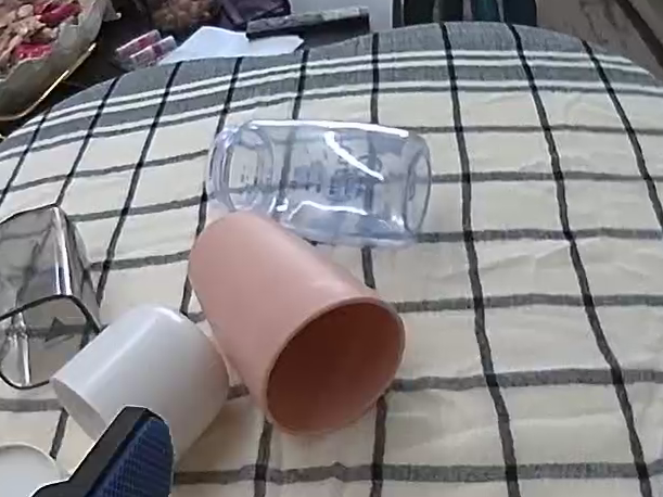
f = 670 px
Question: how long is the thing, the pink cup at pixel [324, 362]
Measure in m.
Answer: 0.114 m.

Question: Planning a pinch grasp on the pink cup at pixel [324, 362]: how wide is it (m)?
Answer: 0.062 m.

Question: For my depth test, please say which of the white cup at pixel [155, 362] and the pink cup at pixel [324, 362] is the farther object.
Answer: The pink cup.

